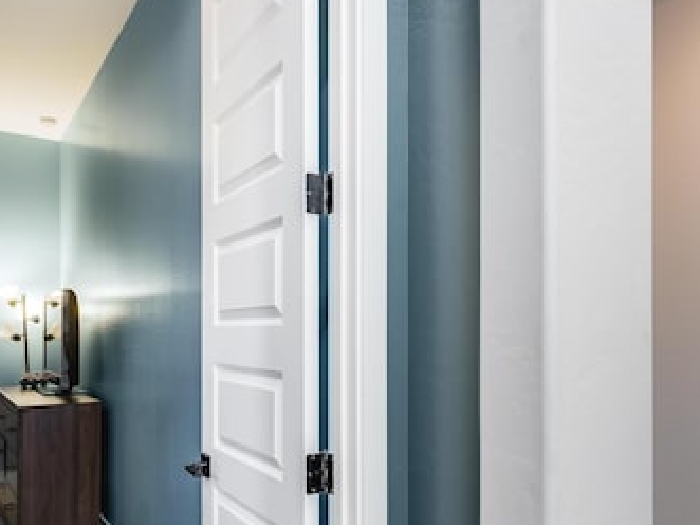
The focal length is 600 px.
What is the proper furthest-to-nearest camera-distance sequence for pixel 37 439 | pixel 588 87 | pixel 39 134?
pixel 39 134 > pixel 37 439 > pixel 588 87

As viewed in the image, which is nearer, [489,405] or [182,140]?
[489,405]

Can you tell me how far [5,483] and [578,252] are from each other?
4.23m

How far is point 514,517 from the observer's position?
2.70ft

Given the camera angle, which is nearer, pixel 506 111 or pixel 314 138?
pixel 506 111

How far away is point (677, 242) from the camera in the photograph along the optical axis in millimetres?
2420

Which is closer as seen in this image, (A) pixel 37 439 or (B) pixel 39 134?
(A) pixel 37 439

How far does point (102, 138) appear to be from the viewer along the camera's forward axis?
13.6ft

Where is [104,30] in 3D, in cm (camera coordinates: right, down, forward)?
(-130, -125, 372)

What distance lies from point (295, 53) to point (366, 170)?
0.36 metres

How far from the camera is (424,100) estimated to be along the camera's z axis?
1217 millimetres

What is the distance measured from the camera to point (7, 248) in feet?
18.2

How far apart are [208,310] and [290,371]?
2.07ft

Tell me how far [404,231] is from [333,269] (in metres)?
0.17

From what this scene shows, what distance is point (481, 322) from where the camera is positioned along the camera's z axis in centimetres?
95

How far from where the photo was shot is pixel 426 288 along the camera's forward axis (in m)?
1.17

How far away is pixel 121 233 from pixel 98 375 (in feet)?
3.16

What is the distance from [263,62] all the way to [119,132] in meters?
2.38

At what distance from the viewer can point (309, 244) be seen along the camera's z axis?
4.32 ft

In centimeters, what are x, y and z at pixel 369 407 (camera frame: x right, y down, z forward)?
(4, 29, 117)

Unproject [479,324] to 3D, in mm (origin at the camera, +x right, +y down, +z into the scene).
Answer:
(224, 108, 1006)

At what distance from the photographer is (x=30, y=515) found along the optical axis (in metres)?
3.36

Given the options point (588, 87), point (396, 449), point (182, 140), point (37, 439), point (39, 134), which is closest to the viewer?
point (588, 87)
